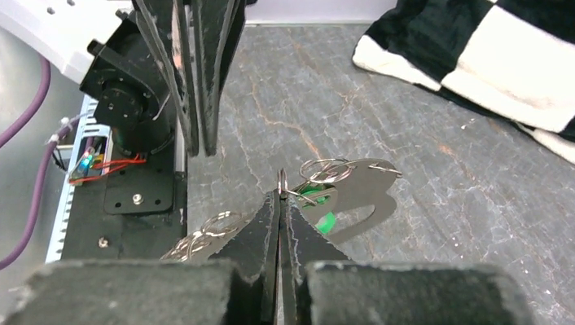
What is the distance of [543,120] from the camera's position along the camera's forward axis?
18.25 inches

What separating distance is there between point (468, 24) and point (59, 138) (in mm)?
533

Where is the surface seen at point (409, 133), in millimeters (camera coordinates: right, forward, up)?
(164, 476, 39)

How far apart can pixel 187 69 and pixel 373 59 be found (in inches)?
17.56

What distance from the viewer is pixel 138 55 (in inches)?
11.95

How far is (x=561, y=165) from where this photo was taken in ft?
1.551

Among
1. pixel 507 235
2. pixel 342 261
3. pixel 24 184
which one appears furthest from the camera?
pixel 507 235

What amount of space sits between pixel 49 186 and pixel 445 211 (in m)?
0.445

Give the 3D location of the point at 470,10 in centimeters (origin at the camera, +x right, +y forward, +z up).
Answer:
(24.1, 46.1, 20.0)

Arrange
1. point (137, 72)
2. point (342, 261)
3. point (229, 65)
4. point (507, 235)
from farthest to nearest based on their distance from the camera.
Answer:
1. point (507, 235)
2. point (137, 72)
3. point (229, 65)
4. point (342, 261)

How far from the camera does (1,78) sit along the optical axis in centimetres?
44.8

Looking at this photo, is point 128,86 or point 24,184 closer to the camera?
point 128,86

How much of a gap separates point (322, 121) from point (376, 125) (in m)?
0.075

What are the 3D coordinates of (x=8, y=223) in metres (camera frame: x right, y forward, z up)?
(-0.279, 0.347, -0.061)

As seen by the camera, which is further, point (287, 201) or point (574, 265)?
point (574, 265)

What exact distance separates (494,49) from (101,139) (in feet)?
1.658

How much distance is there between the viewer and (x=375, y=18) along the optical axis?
0.690m

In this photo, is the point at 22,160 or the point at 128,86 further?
the point at 22,160

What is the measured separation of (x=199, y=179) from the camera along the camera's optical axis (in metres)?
0.401

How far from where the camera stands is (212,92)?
142 mm

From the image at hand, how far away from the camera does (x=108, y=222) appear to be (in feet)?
1.167

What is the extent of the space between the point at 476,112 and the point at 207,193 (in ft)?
1.306

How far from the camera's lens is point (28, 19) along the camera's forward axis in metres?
0.268
